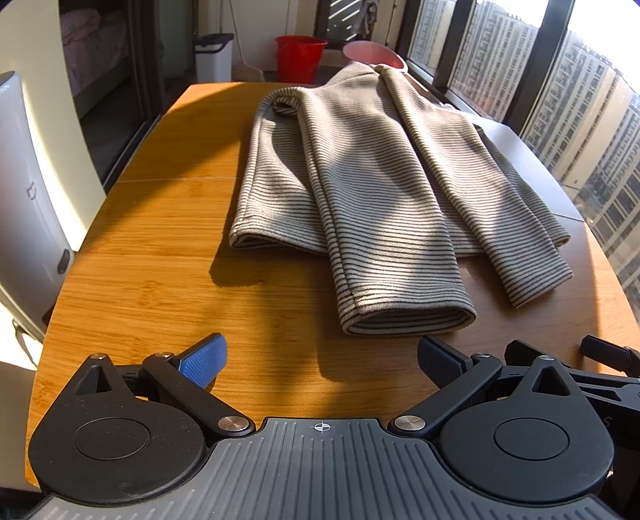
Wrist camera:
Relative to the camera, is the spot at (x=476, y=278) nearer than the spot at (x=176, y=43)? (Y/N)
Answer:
Y
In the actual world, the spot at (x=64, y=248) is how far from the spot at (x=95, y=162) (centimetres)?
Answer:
115.2 cm
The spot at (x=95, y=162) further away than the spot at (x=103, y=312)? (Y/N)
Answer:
Y
